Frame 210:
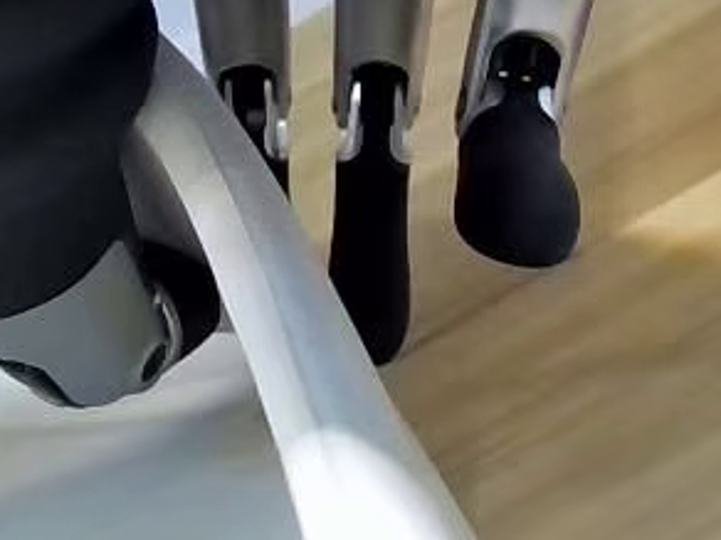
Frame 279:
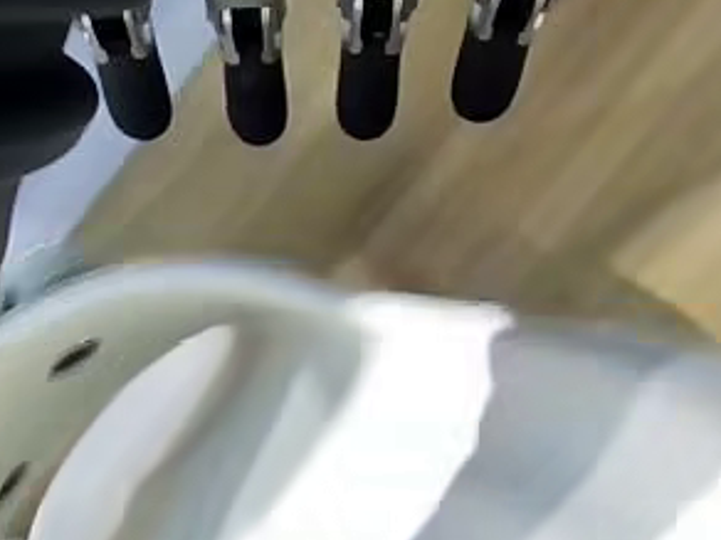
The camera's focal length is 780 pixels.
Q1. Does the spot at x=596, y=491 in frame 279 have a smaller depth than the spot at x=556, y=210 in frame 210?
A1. no

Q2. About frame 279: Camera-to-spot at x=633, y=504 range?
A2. 160mm

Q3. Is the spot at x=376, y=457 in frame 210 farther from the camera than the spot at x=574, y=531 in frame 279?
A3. no

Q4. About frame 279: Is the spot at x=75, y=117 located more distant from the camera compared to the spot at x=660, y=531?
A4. no

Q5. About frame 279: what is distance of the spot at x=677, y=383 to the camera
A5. 170mm

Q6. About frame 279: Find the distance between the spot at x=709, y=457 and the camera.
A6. 158mm

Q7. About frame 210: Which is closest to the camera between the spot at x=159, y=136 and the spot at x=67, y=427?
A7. the spot at x=159, y=136

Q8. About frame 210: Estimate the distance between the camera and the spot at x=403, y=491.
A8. 63mm

